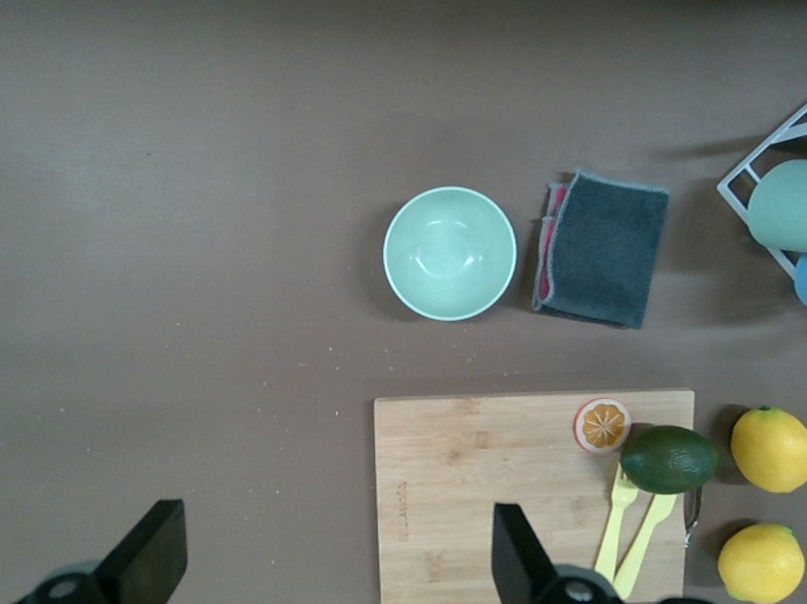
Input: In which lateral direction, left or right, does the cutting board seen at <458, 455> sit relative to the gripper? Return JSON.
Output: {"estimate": "right"}
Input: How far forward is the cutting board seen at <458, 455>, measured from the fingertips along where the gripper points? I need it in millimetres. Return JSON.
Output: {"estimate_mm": 361}
